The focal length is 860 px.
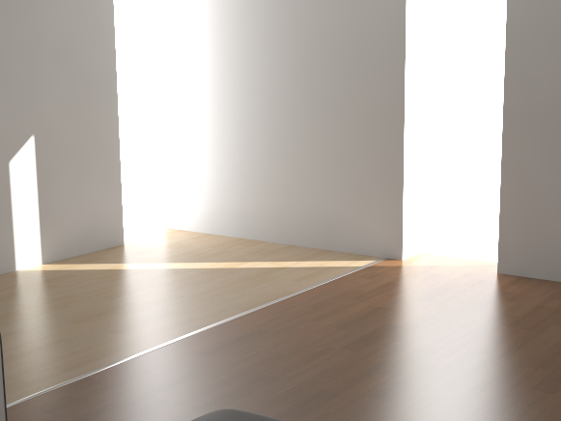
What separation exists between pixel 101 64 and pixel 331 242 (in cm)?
220

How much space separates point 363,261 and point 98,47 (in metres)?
2.53

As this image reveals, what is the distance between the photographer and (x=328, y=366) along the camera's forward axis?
4018 mm

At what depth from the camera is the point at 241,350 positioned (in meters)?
4.24

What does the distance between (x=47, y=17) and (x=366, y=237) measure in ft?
9.07

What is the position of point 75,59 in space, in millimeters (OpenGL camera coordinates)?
(-1499, 1105, -6223)

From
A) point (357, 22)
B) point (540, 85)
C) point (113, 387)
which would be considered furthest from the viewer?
point (357, 22)

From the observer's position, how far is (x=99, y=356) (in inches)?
164

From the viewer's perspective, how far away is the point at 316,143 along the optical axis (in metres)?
6.44

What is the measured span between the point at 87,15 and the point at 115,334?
279 centimetres

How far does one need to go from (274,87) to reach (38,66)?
5.81 ft

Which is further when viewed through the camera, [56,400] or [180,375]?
[180,375]

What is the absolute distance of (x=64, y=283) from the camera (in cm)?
558

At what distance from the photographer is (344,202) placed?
20.9 feet

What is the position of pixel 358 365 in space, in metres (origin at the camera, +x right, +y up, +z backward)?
(0.37, -0.73, -4.03)

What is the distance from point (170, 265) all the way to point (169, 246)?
632mm

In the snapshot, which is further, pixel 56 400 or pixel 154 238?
pixel 154 238

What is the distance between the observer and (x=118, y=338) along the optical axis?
444cm

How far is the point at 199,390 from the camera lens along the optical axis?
3725 mm

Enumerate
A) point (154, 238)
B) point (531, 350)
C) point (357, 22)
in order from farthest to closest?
point (154, 238)
point (357, 22)
point (531, 350)

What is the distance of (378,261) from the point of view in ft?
20.1

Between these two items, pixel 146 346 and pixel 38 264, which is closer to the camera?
pixel 146 346

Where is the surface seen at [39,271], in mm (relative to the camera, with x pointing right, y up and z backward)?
(-1682, -427, -5906)
